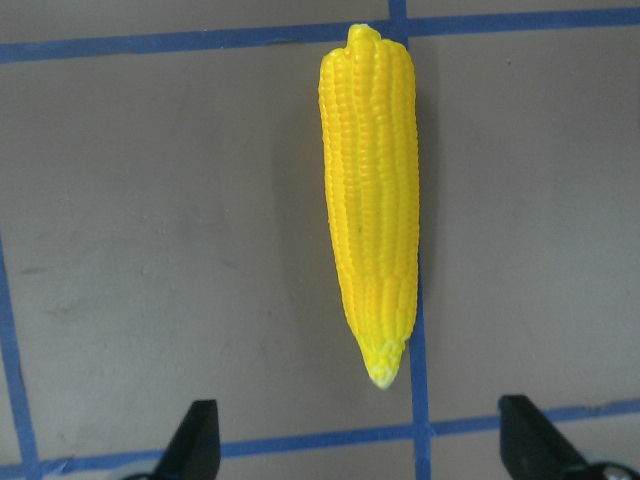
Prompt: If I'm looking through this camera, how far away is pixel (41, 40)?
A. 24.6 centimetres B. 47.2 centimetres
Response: A

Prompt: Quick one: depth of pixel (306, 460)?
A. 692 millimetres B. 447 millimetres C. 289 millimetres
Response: C

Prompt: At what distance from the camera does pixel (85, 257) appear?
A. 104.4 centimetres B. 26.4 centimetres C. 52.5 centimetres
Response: B

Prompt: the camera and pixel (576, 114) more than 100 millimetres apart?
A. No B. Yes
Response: B

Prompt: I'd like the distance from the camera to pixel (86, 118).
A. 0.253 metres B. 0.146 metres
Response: A

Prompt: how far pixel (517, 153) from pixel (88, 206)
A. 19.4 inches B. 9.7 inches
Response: B

